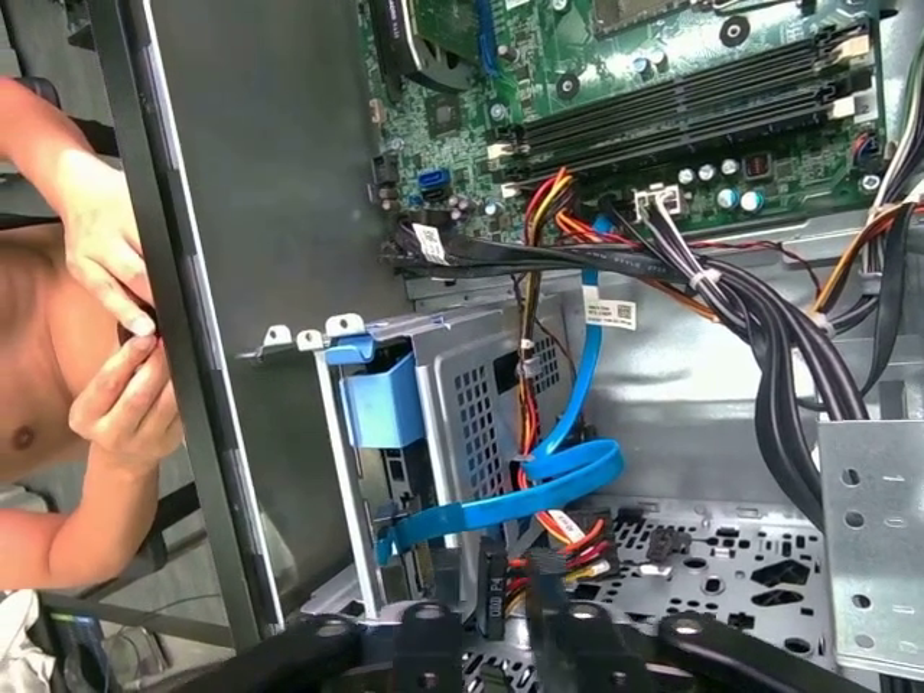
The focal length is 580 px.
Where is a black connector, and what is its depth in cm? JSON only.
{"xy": [493, 555], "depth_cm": 15.6}
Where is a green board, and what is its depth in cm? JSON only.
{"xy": [435, 130], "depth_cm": 32.1}
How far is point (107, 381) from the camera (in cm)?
43.6
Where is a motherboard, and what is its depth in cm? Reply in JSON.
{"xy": [739, 107], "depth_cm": 24.0}
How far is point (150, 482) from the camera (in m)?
0.57
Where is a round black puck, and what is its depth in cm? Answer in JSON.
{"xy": [737, 29], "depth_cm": 24.1}
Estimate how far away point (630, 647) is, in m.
0.10
